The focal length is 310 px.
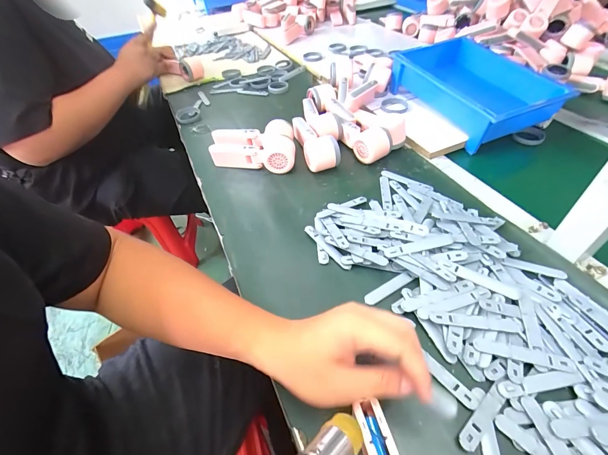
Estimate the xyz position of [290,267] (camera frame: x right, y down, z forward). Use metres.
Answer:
(-0.020, 0.057, 0.439)

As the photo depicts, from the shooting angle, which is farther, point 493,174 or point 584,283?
point 493,174

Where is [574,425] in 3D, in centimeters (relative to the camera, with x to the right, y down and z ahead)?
(24.4, 17.8, 27.5)

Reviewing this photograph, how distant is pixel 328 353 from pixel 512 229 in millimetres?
365

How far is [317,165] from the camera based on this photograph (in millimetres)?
577

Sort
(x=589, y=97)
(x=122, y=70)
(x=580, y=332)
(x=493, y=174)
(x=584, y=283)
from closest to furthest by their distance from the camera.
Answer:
(x=580, y=332), (x=584, y=283), (x=493, y=174), (x=589, y=97), (x=122, y=70)

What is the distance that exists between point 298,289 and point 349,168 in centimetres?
26.9

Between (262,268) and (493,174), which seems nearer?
(262,268)

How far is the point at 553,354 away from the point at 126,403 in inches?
19.45

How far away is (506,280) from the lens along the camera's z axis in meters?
0.380

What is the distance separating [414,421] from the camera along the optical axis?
0.974 ft

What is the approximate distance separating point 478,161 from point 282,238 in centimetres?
44.8

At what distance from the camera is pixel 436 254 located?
409mm

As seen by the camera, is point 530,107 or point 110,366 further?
point 530,107

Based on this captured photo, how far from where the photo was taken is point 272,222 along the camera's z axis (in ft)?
1.646

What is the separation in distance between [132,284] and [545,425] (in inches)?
16.68

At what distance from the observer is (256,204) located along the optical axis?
538mm

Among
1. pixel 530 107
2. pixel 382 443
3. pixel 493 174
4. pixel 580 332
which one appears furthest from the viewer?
pixel 493 174

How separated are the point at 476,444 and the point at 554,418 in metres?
0.078

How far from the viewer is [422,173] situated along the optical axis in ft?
1.830

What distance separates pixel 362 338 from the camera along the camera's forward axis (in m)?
0.244

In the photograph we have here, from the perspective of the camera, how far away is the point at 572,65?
28.71 inches

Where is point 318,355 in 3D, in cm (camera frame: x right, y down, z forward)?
(1.2, 10.6, 25.1)
